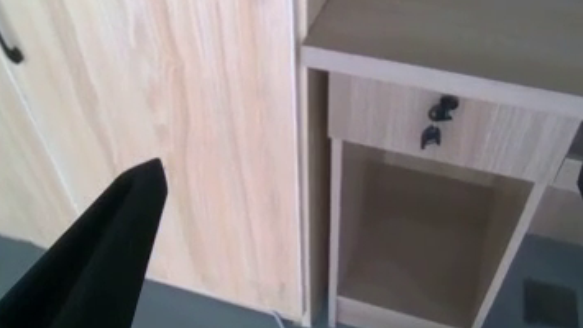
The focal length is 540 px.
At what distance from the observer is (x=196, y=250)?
87.1 cm

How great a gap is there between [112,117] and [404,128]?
1.227 feet

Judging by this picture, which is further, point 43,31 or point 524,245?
point 524,245

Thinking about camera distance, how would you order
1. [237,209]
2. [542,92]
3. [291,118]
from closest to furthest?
[542,92], [291,118], [237,209]

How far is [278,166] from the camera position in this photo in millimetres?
681

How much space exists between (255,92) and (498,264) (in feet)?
1.35

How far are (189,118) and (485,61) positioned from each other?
0.35 meters

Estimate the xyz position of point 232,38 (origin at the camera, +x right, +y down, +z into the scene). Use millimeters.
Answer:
(-62, -129, 576)

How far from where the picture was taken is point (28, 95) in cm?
73.7

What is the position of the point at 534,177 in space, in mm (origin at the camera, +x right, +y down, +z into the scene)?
(265, 16, 585)

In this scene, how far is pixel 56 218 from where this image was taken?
0.94 m

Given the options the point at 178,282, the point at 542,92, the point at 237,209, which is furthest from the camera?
the point at 178,282

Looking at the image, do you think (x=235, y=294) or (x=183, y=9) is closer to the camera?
(x=183, y=9)

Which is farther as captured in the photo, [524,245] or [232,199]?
[524,245]

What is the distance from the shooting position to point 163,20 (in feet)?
1.93

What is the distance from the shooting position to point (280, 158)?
67.2 centimetres

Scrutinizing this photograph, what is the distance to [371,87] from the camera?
22.44 inches

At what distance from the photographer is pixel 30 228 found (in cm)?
99.0

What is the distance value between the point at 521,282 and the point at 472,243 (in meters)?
0.15

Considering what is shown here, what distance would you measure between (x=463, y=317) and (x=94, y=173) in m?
0.62

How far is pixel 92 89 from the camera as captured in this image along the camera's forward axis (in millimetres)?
691

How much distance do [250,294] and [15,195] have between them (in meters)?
0.42

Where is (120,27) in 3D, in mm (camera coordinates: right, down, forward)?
(-186, -148, 611)
